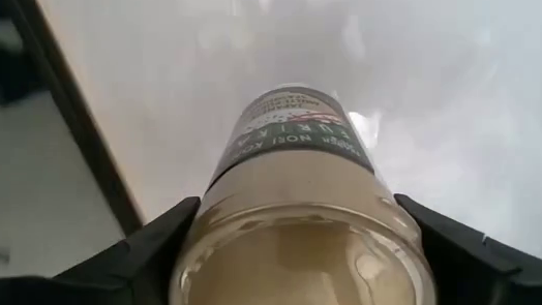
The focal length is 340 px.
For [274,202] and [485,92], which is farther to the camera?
[485,92]

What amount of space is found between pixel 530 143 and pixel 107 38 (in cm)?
24.9

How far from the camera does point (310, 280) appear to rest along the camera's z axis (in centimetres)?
7.6

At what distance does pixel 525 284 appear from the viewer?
57mm

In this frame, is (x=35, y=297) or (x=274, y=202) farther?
(x=274, y=202)

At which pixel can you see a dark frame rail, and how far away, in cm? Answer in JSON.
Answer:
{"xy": [79, 124], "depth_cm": 21.4}

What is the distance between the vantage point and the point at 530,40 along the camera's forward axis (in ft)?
0.563

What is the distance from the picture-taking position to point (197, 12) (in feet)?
0.603

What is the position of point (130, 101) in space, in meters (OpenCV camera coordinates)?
(-0.088, -0.032, 0.206)

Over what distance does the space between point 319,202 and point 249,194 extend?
0.049ft

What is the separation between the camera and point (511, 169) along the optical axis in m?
0.195

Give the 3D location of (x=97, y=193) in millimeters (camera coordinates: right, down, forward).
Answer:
(-122, 29, 231)

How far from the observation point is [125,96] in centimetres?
20.5

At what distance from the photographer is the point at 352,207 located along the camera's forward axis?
0.069 m

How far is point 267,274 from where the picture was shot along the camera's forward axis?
7.5 centimetres

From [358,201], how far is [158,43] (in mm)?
164

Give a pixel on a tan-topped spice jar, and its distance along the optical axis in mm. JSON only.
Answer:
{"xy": [292, 173], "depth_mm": 77}

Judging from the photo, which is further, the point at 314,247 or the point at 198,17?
the point at 198,17

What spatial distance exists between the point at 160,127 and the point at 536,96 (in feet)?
0.699
